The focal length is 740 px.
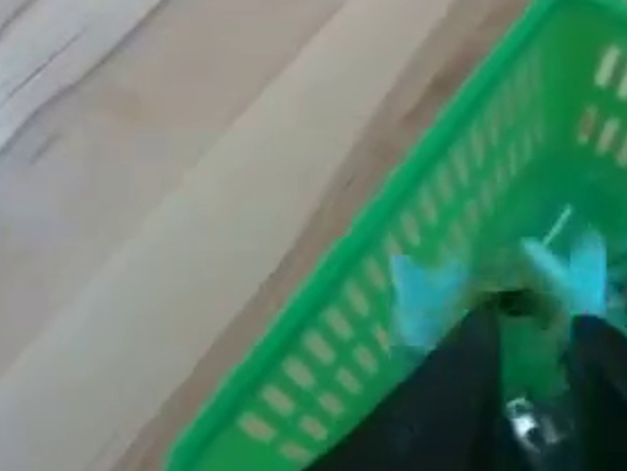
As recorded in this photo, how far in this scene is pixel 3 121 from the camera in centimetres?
33.2

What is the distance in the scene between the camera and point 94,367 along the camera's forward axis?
278 millimetres

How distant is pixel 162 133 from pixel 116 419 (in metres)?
0.115

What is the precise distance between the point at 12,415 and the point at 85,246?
6.4cm

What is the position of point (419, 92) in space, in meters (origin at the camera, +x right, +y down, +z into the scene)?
(0.045, -0.060, 0.307)

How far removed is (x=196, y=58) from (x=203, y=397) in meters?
0.148

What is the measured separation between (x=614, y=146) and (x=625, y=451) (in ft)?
0.583

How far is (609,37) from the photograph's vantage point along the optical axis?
199 millimetres

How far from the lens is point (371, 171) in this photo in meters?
0.294

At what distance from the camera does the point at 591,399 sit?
0.085 m

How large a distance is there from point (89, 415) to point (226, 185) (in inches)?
3.76

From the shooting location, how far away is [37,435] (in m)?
0.271

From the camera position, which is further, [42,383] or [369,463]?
[42,383]

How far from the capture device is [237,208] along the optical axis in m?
0.297

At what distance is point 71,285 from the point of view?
294 millimetres

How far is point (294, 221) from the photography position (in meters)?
0.290

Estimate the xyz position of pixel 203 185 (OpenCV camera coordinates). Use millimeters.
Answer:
(-41, -20, 304)

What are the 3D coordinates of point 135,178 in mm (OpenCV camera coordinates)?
(-68, -23, 310)

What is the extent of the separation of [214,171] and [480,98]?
13.8 centimetres

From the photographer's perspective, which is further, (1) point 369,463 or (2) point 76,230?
(2) point 76,230

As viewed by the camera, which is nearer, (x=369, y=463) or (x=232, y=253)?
(x=369, y=463)
